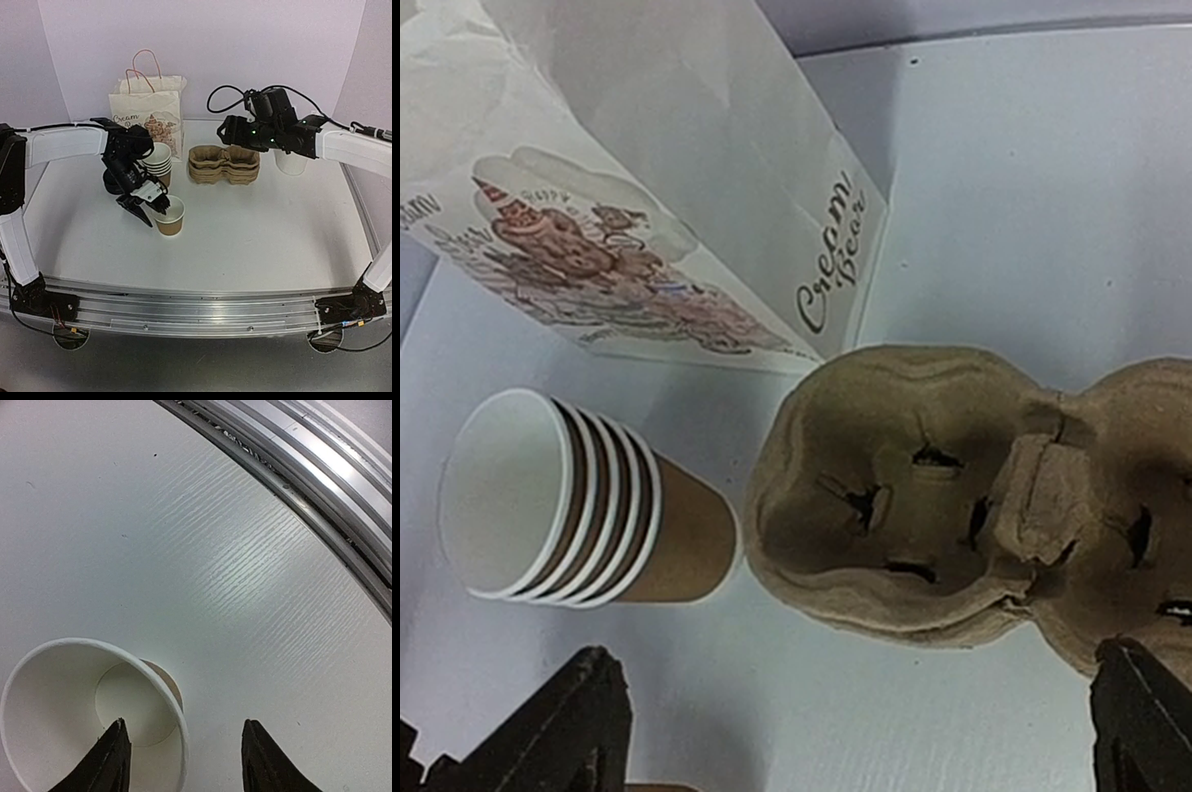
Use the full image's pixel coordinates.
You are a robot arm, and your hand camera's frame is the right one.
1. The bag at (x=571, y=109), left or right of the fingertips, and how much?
My estimate is 9.1 cm left.
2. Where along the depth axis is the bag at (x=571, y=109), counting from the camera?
Roughly 20.4 cm from the viewpoint.
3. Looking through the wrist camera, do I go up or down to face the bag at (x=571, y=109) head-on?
Up.
